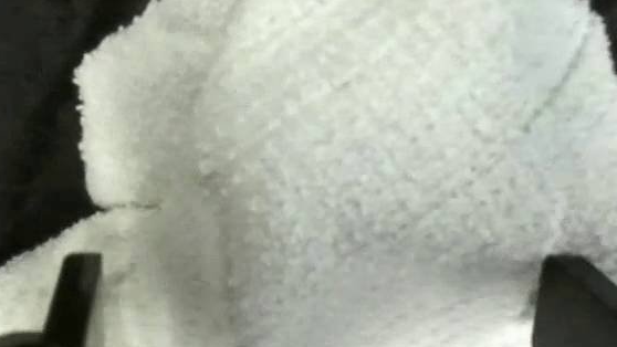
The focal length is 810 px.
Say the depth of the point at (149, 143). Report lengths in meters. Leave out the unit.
0.185
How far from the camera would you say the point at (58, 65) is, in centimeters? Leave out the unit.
19.0
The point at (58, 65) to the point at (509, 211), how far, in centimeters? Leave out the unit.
10.7
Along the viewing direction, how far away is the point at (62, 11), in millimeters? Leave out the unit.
184
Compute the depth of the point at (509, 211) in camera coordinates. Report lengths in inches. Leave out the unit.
6.5
